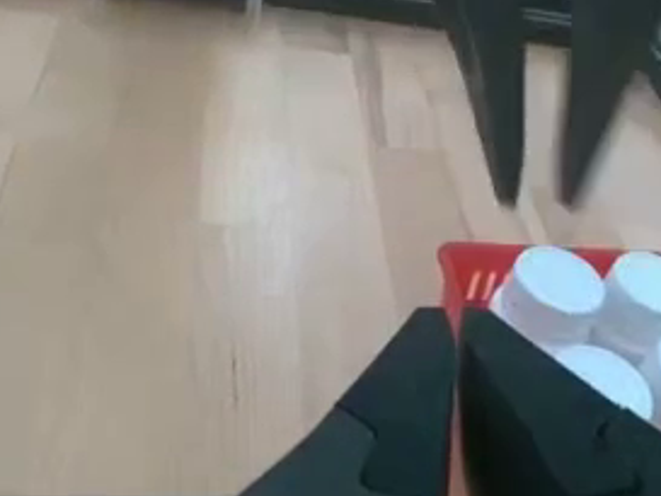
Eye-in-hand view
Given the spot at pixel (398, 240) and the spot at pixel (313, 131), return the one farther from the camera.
spot at pixel (313, 131)

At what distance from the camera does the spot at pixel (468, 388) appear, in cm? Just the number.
9.6

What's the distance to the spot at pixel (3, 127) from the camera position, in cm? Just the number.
41.9

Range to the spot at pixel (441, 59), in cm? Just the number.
57.3

